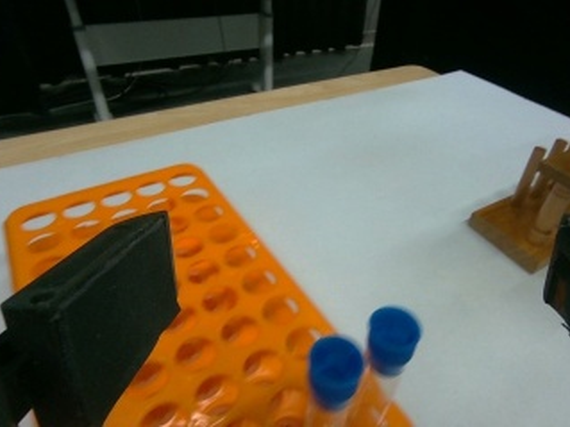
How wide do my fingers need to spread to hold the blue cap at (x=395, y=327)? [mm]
15 mm
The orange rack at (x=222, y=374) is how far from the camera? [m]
0.172 m
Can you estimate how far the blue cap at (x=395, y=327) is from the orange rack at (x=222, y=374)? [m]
0.092 m
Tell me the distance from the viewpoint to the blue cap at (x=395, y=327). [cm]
12.1 cm
